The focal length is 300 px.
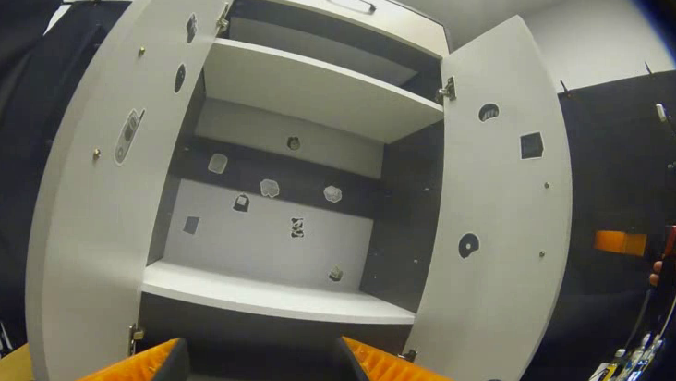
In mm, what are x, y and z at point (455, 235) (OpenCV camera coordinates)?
(199, 80, 460)

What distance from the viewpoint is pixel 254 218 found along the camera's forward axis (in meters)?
0.648

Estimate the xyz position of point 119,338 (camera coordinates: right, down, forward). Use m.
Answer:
(-0.232, 0.193, 0.223)

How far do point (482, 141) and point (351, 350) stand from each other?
0.437 metres

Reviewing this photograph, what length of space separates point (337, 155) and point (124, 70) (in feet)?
2.004

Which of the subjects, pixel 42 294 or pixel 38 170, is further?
pixel 38 170

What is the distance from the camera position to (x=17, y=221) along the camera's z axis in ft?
1.494

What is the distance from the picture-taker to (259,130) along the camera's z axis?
67.5 centimetres

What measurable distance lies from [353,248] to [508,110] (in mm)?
514

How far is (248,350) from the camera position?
563mm

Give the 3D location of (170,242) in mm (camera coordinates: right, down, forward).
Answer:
(-367, 133, 569)

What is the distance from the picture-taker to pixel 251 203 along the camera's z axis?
648 mm

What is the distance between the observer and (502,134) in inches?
16.06

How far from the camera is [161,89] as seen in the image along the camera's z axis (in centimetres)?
23.9

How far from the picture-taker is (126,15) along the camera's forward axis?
13.6 centimetres

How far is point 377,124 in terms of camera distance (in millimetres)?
680

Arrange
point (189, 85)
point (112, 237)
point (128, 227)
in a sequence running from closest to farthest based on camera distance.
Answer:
point (112, 237) → point (128, 227) → point (189, 85)

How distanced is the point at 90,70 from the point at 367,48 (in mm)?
610

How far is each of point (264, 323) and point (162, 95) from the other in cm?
57.4

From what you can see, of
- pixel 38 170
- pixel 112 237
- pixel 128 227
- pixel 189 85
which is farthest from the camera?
pixel 38 170

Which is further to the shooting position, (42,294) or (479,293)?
(479,293)

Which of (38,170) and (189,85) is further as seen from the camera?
(38,170)

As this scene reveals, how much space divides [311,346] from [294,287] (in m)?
0.206
